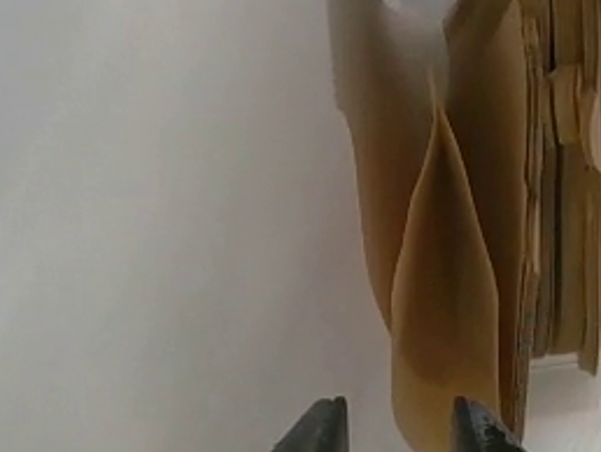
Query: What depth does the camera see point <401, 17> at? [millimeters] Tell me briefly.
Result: Looking through the camera, point <401, 17> is about 313mm away.
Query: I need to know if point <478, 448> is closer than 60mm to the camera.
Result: no
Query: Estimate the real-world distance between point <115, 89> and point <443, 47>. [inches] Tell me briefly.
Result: The vector from point <115, 89> to point <443, 47> has a length of 4.6in.
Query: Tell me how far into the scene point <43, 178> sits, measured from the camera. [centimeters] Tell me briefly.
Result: Point <43, 178> has a depth from the camera of 34.3cm.
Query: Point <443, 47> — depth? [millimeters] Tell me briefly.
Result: From where the picture was taken, point <443, 47> is about 307mm away.
